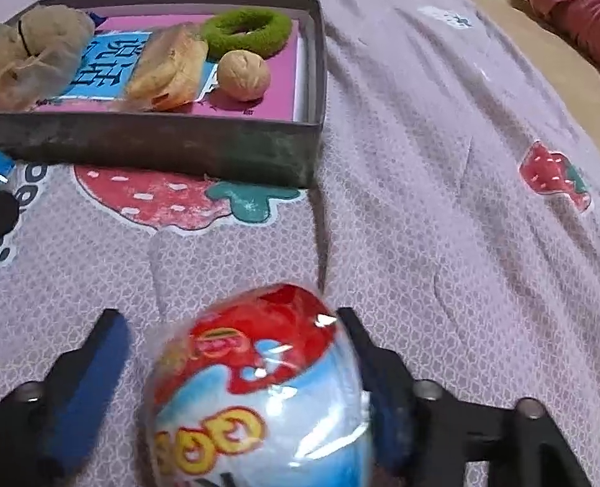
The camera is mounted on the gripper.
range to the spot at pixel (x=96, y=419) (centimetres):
8
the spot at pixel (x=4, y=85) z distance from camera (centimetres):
18
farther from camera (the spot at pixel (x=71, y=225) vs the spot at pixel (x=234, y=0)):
spot at pixel (x=234, y=0)
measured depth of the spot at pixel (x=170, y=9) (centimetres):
31
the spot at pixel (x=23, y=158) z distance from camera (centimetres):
18
